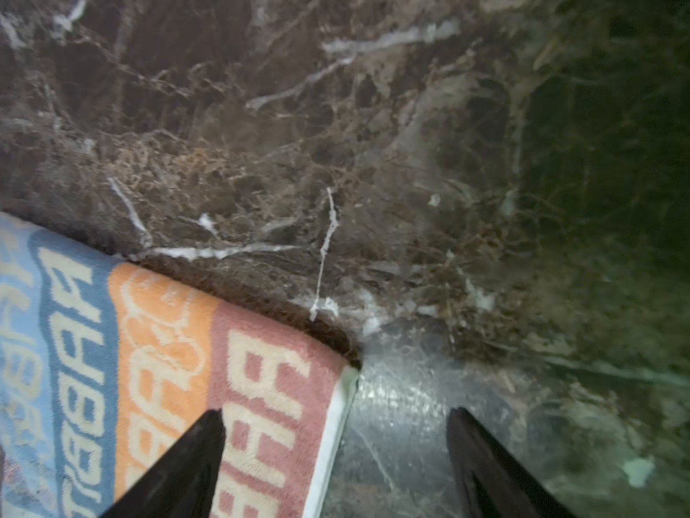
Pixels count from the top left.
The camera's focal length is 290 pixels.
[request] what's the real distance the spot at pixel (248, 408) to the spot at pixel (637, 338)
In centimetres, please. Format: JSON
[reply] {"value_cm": 15.4}
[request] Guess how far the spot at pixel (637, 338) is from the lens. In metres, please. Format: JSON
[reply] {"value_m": 0.098}
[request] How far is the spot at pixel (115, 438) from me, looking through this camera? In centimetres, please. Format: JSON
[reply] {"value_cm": 17.6}
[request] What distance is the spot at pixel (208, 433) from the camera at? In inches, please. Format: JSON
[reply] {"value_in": 3.4}
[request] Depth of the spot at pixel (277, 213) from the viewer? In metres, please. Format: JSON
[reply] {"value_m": 0.126}
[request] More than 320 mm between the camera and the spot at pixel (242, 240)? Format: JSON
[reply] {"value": false}
